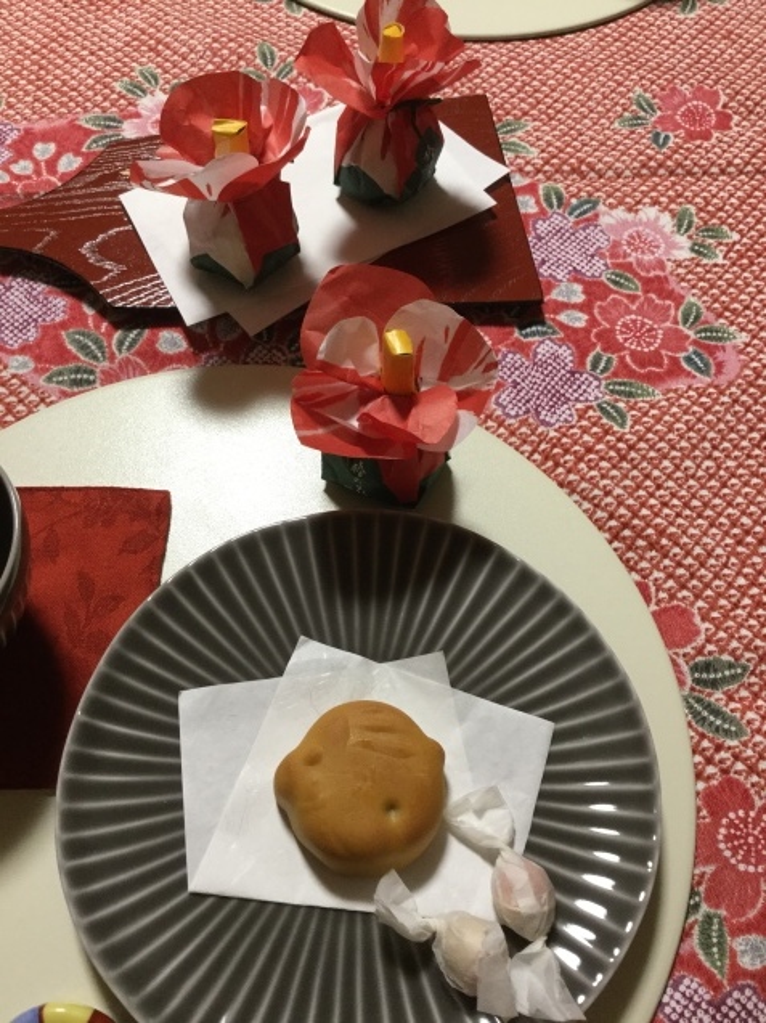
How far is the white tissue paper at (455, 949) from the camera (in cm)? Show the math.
Endpoints: (378, 883), (517, 1014)
Physical size ≈ 5.3 cm
Apparent size = √((517 - 378)² + (1014 - 883)²) = 191 px
Focal length ≈ 910 px
Distance = focal length · physical size / apparent size = 910 · 5.3 / 191 = 25.3 cm
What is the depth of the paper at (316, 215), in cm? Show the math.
Endpoints: (182, 320), (498, 161)
Physical size ≈ 16.3 cm
Apparent size = √((498 - 182)² + (320 - 161)²) = 354 px
Distance = focal length · physical size / apparent size = 910 · 16.3 / 354 = 41.9 cm
